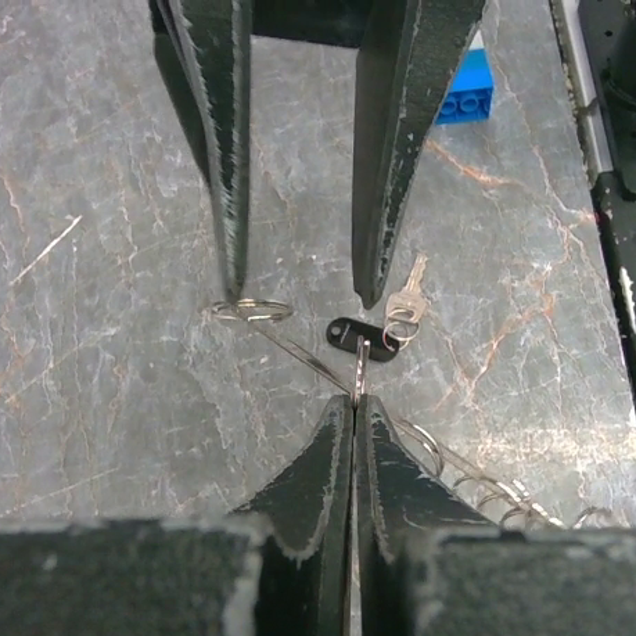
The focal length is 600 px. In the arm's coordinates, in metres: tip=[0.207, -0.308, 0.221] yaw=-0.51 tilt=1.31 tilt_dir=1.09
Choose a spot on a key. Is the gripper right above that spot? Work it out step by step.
Key: at (408, 305)
Spot straight below the gripper: (401, 519)
Offset right in the picture ≈ 0.008 m
Offset up in the picture ≈ 0.133 m
Picture right, in the arm's axes = (cos(yaw), sin(yaw)) = (cos(-0.51), sin(-0.51)) = (0.873, -0.488)
Picture up, in the arm's axes = (-sin(yaw), cos(yaw)) = (0.488, 0.873)
Move = offset right × picture right + offset up × picture up = 0.008 × (0.873, -0.488) + 0.133 × (0.488, 0.873) = (0.072, 0.112) m
Target = tip + move = (0.207, -0.308) + (0.072, 0.112) = (0.279, -0.196) m
Length of the move = √(0.072² + 0.112²) = 0.133 m
Lined up (within 0.02 m)? 0.133 ≥ 0.02, so no
